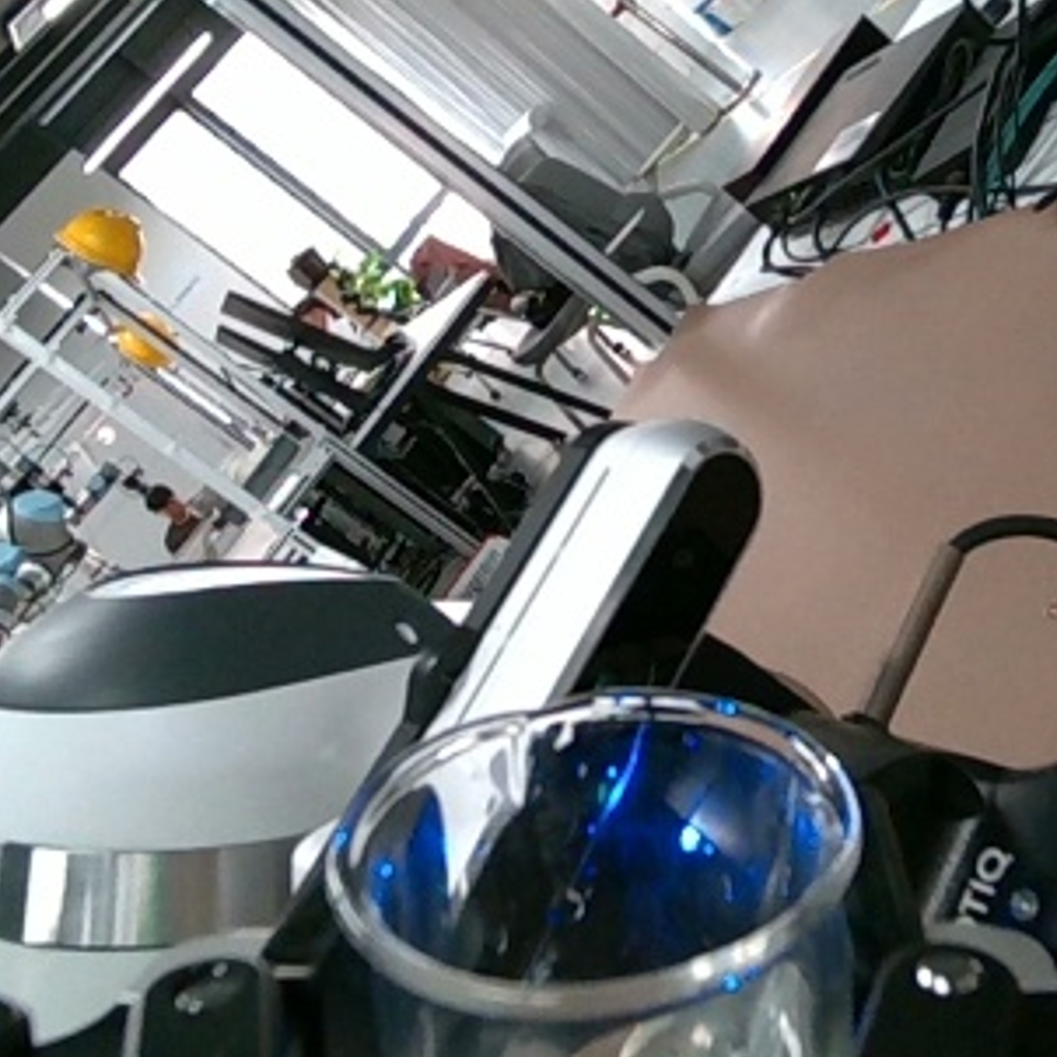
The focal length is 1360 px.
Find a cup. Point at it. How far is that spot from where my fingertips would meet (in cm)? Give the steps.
Where the fingertips would meet: at (627, 848), depth ≈ 16.4 cm
Cup: at (593, 890), depth ≈ 15.1 cm
Forward = object depth − fingertip depth = 15.1 − 16.4 = -1.3 cm
Right of the fingertips ≈ -0.3 cm
Down from the fingertips ≈ 0.0 cm
Distance = √(forward² + right² + down²) = √((-1.3)² + (-0.3)² + 0.0²) = 1.3 cm
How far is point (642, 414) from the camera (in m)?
1.274
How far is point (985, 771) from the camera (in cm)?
24.3
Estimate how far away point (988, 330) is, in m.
0.777
